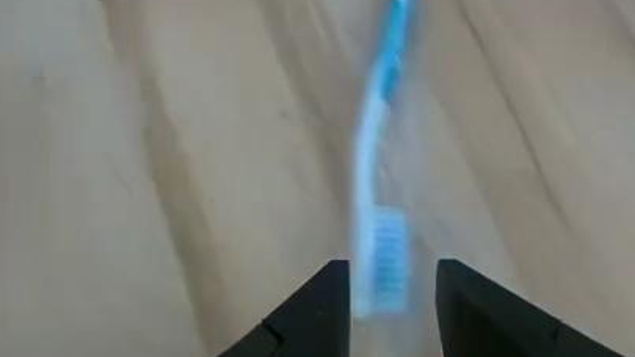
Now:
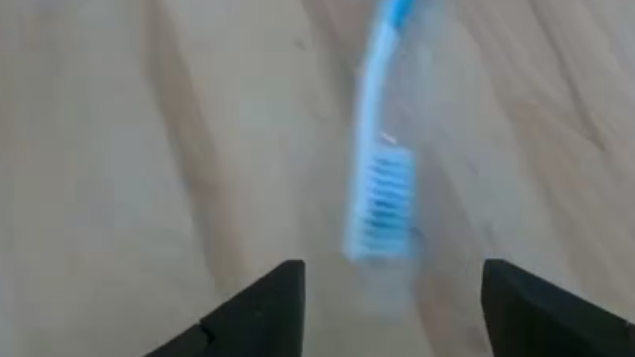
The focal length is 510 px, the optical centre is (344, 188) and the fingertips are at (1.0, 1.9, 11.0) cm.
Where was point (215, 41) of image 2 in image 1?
[204, 111]
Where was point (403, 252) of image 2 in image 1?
[399, 309]
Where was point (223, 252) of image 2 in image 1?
[212, 317]
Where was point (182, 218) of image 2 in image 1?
[173, 282]
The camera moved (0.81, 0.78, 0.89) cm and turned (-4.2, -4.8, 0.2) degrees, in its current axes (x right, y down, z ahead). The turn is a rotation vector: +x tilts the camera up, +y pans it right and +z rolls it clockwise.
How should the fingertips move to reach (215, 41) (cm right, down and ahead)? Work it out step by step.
Same point in image 1: (204, 111)
Lens distortion: small
With the camera's turn undone = (204, 111) rotated by (4.2, 4.8, -0.2) degrees = (247, 75)
Disparity in y = 75 - 41 = 34 px
Pixels from centre = 75 - 188 = -113 px
Depth = (focal length · move down - pixels from centre · move ahead) / disparity = (510 · 0.78 - (-113) · 0.89) / 34 = (397.8 - (-100.57)) / 34 = 498.37 / 34 = 14.7 cm
Right of the camera = (x - centre x) · depth / focal length = (215 - 344) · 14.7 / 510 = -3.7 cm
Down from the camera = (y - centre y) · depth / focal length = (41 - 188) · 14.7 / 510 = -4.2 cm
From the fingertips = (right, down, depth) - fingertips = (-3.7, -4.2, 14.7) - (1.0, 1.9, 11.0) = (-4.7, -6.1, 3.7) cm
If I closed now, would that point be between the fingertips? no
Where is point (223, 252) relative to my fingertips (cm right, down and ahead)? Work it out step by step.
Same point in image 1: (212, 317)
Lens distortion: small
With the camera's turn undone = (212, 317) rotated by (4.2, 4.8, -0.2) degrees = (259, 276)
Disparity in x = 259 - 223 = 36 px
Pixels from centre = 259 - 344 = -85 px
Depth = (focal length · move right - pixels from centre · move ahead) / disparity = (510 · 0.81 - (-85) · 0.89) / 36 = (413.1 - (-75.65)) / 36 = 488.75 / 36 = 13.6 cm
Right of the camera = (x - centre x) · depth / focal length = (223 - 344) · 13.6 / 510 = -3.2 cm
Down from the camera = (y - centre y) · depth / focal length = (252 - 188) · 13.6 / 510 = 1.7 cm
From the fingertips = (right, down, depth) - fingertips = (-3.2, 1.7, 13.6) - (1.0, 1.9, 11.0) = (-4.2, -0.2, 2.6) cm
If I closed now, would that point be between the fingertips? no
